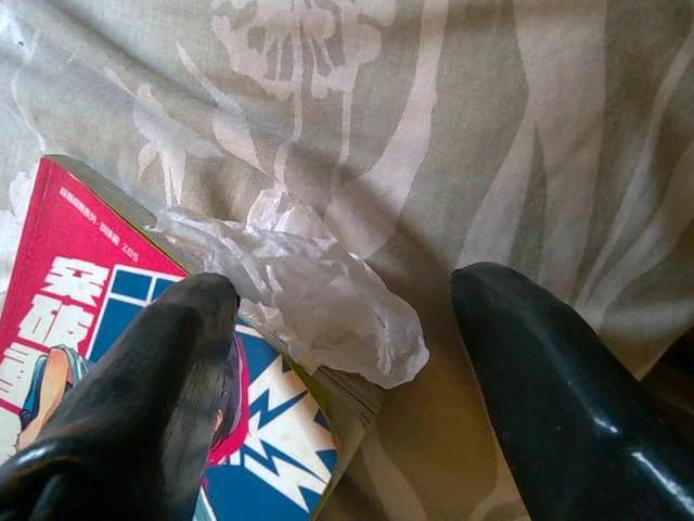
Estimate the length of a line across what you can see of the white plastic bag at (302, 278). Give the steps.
Physical span ≈ 3.0 cm
Endpoints: (257, 325), (337, 242)
Apparent span = √((337 − 257)² + (325 − 242)²) = 115 px
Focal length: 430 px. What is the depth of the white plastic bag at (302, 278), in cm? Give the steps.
Depth = focal length × physical span / apparent span = 430 × 3.0 / 115 = 11.2 cm
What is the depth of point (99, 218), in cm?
14.2
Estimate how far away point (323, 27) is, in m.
0.115
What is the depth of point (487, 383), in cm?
8.7
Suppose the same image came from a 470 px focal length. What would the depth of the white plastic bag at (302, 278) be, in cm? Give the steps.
Depth = focal length × physical span / apparent span = 470 × 3.0 / 115 = 12.3 cm
